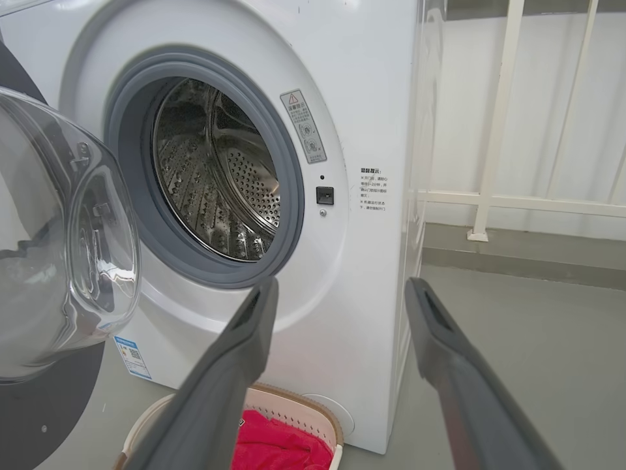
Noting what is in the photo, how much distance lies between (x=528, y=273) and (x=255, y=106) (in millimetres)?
1019

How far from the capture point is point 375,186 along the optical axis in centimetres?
33.9

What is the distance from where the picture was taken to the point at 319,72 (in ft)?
1.038

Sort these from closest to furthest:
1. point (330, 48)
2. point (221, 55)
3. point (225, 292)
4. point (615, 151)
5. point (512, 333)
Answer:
point (330, 48) < point (221, 55) < point (225, 292) < point (512, 333) < point (615, 151)

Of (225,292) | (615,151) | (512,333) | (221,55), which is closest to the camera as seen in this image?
(221,55)

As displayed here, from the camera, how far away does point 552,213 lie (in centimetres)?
109.4

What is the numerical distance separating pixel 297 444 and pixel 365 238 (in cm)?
33.7

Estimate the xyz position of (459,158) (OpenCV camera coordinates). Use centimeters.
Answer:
(51.6, -27.2, 110.1)

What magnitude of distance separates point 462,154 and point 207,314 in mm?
982

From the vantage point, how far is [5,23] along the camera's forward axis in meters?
0.473

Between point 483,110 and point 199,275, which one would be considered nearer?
point 199,275

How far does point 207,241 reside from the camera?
23.66 inches

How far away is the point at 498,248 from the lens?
1050 mm

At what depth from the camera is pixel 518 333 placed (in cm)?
77.1

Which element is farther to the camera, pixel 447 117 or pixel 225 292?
pixel 447 117

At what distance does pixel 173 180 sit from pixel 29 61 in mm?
260

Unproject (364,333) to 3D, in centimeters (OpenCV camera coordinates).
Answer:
(6.7, 13.3, 42.3)

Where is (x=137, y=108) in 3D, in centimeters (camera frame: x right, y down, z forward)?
(-25.3, -18.3, 46.2)

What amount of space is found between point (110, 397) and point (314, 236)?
25.09 inches

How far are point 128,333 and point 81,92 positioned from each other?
44.7cm

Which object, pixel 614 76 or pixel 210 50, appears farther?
pixel 614 76

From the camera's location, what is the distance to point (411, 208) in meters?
0.385

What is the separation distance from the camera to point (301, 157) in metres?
0.378
